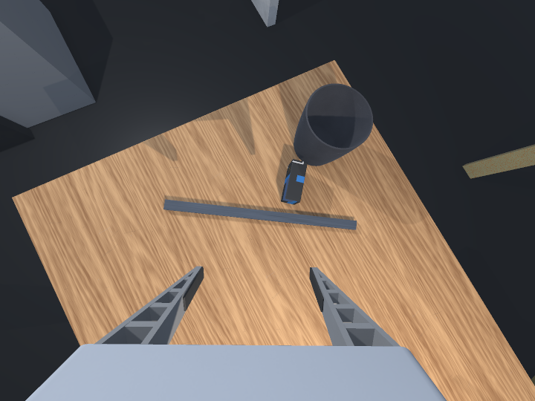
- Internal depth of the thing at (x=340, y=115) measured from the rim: 8.2cm
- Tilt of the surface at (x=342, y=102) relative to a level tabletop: 87°
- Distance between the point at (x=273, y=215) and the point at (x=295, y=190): 4.9cm
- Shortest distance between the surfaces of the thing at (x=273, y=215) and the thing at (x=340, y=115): 7.8cm
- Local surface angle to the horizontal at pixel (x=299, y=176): 0°
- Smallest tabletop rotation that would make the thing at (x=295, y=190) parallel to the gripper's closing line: 78°
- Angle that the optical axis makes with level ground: 80°
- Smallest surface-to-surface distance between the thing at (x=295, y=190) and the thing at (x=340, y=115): 0.8cm
